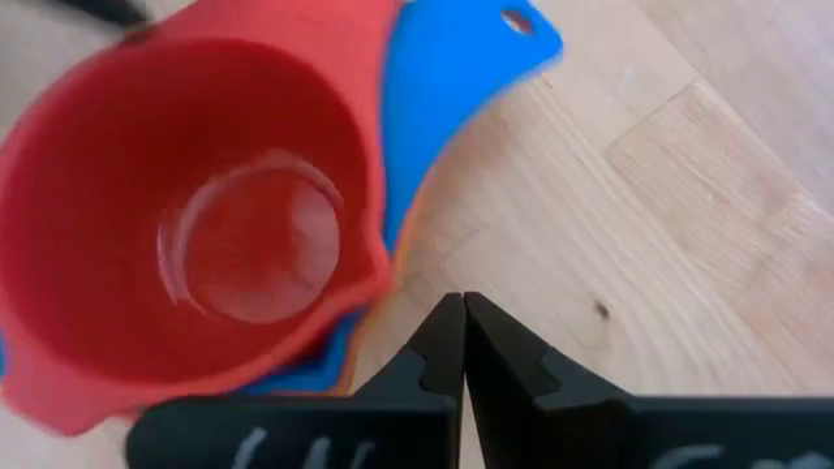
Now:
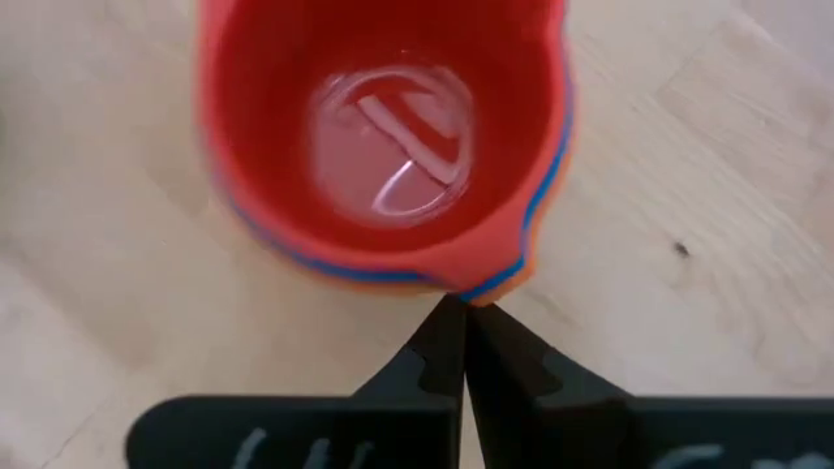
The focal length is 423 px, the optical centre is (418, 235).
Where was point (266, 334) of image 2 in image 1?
hidden
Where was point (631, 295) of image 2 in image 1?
hidden
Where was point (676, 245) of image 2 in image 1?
[598, 305]
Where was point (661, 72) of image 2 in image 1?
[613, 128]
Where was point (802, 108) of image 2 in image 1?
[754, 189]
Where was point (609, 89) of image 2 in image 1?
[556, 136]
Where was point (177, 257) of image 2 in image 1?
hidden
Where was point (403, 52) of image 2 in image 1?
moved
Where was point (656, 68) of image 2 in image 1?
[608, 123]
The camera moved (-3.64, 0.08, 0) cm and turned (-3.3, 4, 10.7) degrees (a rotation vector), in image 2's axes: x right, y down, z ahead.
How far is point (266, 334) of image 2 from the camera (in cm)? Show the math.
In image 1: hidden, so can't triangulate
Depth ≈ 13.9 cm
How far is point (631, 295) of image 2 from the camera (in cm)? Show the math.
In image 1: hidden, so can't triangulate
Depth ≈ 14.1 cm
